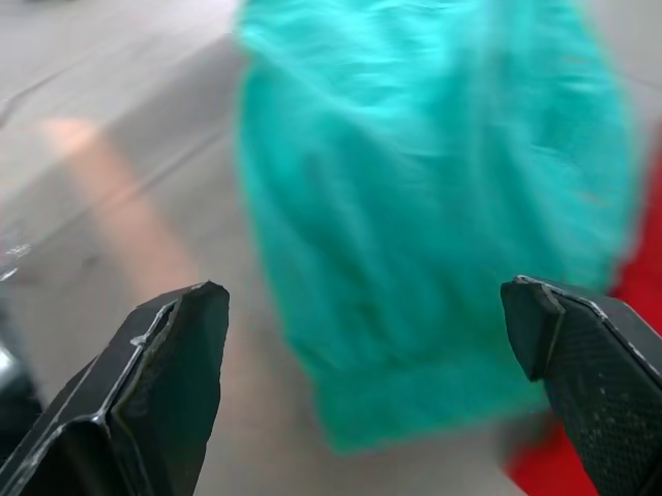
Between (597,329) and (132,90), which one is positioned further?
(132,90)

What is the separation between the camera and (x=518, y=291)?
0.092m

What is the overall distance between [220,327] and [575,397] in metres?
0.075

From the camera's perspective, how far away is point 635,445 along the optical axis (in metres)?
0.060

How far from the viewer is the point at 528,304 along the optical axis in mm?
87

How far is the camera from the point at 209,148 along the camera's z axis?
0.871ft

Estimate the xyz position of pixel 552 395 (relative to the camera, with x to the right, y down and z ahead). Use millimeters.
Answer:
(46, 31, 83)

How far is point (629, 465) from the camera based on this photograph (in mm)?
62

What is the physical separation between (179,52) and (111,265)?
20.6 centimetres

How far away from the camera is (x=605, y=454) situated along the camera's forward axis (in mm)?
67

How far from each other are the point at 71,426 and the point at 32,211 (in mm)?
266

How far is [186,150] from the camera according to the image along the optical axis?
268 millimetres

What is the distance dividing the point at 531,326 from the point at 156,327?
0.075 meters

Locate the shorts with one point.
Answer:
[424, 217]

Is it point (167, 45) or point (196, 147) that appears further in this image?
point (167, 45)

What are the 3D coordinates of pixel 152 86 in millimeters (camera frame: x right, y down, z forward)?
(-141, -127, 316)

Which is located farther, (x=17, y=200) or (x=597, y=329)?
(x=17, y=200)

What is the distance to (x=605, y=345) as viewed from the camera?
66mm
